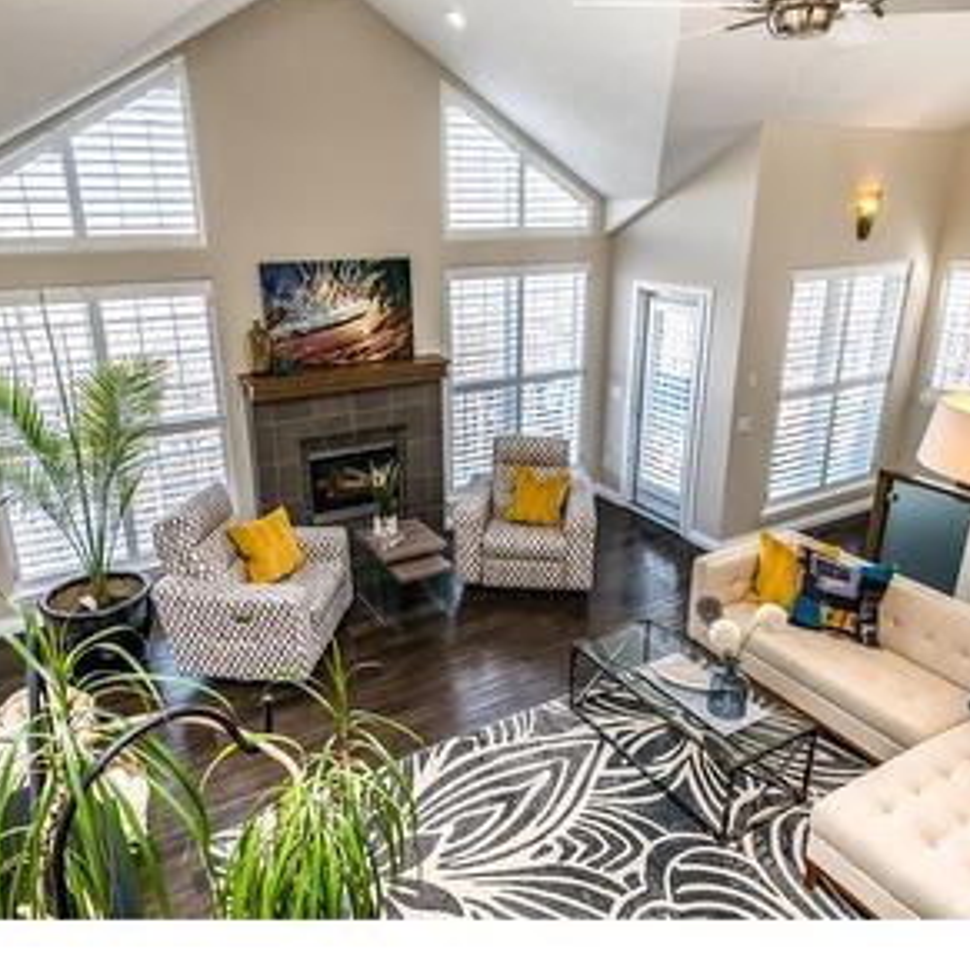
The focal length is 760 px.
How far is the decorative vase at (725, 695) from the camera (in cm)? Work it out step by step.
Edges: (728, 662), (728, 720)
Actual size: about 26.2 cm
Size in the image = 720 - 662 = 58 px
Distance = focal length * actual size / size in the image = 760 * 26.2 / 58 = 343.3 cm
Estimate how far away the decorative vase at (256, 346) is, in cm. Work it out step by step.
Edges: (258, 320), (258, 373)
Actual size: about 36.5 cm
Size in the image = 373 - 320 = 53 px
Distance = focal length * actual size / size in the image = 760 * 36.5 / 53 = 523.4 cm
